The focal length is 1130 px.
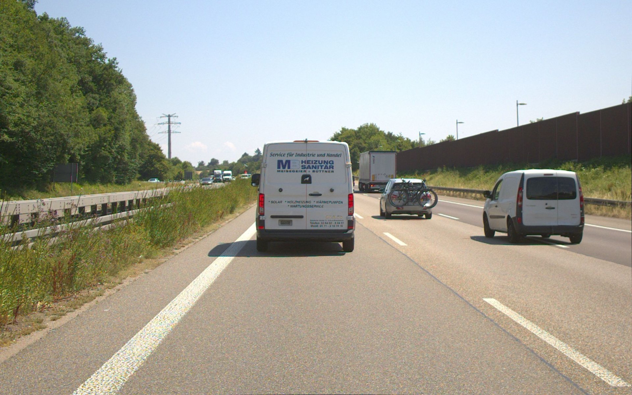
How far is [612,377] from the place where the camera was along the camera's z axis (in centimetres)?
887

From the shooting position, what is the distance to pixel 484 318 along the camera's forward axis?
41.3 feet

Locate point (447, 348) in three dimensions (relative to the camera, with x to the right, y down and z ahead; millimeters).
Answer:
(1222, 1406, 10298)

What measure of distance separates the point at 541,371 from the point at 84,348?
4040 mm

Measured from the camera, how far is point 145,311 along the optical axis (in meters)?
12.9

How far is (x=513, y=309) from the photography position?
525 inches

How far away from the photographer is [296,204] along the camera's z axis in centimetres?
2122

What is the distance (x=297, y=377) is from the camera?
8850 millimetres

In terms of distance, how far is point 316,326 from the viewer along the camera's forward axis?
11.8 m

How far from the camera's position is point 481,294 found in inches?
596

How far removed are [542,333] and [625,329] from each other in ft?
3.31

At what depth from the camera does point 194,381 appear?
8.62m

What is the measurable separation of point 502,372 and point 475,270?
1011 centimetres

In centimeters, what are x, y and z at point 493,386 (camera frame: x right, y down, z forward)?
(136, 145, 852)

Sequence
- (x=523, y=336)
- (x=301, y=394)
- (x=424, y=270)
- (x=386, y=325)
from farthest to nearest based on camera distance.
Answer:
1. (x=424, y=270)
2. (x=386, y=325)
3. (x=523, y=336)
4. (x=301, y=394)

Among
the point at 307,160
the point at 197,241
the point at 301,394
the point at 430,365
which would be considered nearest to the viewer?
the point at 301,394

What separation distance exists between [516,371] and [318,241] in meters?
12.4

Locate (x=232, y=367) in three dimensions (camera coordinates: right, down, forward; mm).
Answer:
(-669, 1417, 9242)

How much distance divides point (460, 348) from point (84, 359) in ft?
11.0

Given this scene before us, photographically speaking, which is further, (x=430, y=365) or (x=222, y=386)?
(x=430, y=365)

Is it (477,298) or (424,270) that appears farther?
(424,270)

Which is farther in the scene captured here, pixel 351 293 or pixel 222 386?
pixel 351 293

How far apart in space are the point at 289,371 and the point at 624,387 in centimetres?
261
